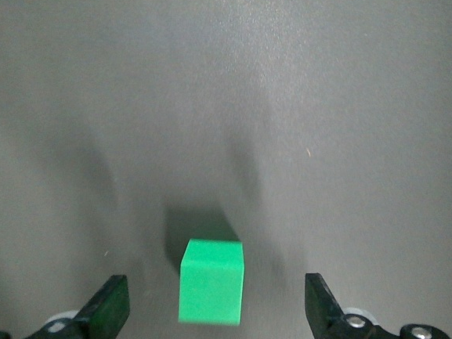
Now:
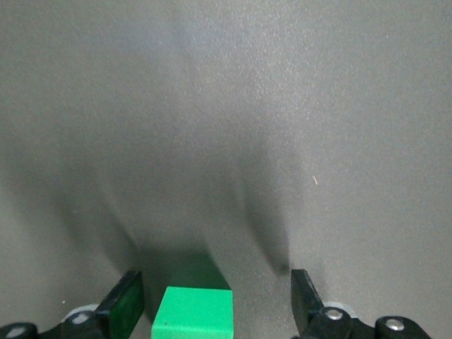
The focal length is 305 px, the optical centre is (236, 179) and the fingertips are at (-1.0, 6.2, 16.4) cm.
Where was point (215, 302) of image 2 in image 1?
[228, 249]
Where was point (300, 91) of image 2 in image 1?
[295, 80]
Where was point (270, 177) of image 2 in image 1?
[272, 149]
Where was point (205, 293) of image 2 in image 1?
[220, 244]
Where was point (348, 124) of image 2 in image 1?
[335, 105]
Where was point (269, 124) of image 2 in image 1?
[270, 106]
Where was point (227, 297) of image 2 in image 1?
[238, 246]
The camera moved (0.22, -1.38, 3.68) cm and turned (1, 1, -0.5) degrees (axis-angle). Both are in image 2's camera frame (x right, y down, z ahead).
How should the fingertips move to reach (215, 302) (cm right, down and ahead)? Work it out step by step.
Match in image 1: (228, 249)
Lens distortion: small
With the camera's turn undone = (228, 249) rotated by (-1, -1, 0.5) degrees = (222, 255)
Disparity in y = 255 - 302 = -47 px
Pixels from centre = 255 - 179 = 76 px
Depth = (focal length * move down - pixels from centre * move ahead) / disparity = (305 * (-1.38) - 76 * 3.68) / (-47) = (-420.9 - 279.68) / (-47) = -700.58 / (-47) = 14.9 cm
Right of the camera = (x - centre x) * depth / focal length = (215 - 236) * 14.9 / 305 = -1.0 cm
Down from the camera = (y - centre y) * depth / focal length = (302 - 179) * 14.9 / 305 = 6.0 cm
Offset = (right, down, depth) - fingertips = (-1.0, 6.0, 14.9) - (-1.0, 6.2, 16.4) = (0.0, -0.2, -1.5) cm
Between the fingers? yes
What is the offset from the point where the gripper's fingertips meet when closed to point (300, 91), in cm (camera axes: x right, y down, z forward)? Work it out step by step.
Match in image 1: (295, 80)
Lens distortion: small, but there's too little parallax to triangulate reliably
Estimated depth: about 14.4 cm
Right of the camera = (x - centre x) * depth / focal length = (300 - 236) * 14.4 / 305 = 3.0 cm
Down from the camera = (y - centre y) * depth / focal length = (91 - 179) * 14.4 / 305 = -4.2 cm
Offset = (right, down, depth) - fingertips = (3.0, -4.2, 14.4) - (-1.0, 6.2, 16.4) = (4.0, -10.4, -2.0) cm
Between the fingers? no
